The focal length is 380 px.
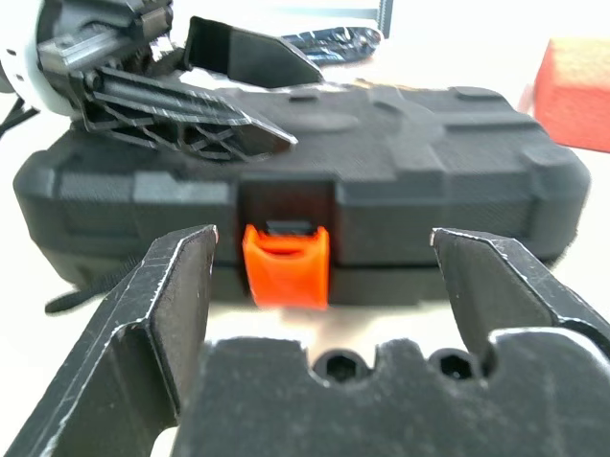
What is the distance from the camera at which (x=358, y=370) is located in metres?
0.055

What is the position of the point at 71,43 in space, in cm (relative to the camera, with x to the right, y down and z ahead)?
(-8.0, -6.4, 12.7)

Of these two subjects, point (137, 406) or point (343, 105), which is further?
point (343, 105)

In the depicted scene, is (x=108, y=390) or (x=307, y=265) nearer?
(x=108, y=390)

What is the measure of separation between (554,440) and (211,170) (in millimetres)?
124

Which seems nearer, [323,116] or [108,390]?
[108,390]

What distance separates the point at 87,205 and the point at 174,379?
0.101 meters

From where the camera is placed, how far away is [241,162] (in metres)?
0.142

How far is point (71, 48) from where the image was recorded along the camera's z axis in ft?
0.409

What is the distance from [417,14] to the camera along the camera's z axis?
806mm

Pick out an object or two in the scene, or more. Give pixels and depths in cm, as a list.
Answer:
- small orange latch [286,263]: 13.2 cm

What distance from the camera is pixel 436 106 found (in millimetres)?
194

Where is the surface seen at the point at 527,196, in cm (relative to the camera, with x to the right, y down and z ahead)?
(8.0, -1.1, 13.6)

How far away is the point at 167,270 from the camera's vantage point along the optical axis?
0.228ft

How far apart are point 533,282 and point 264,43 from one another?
162mm

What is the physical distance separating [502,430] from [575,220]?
0.438 ft

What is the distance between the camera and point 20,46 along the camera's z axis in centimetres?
13.4

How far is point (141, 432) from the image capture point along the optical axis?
0.061 metres
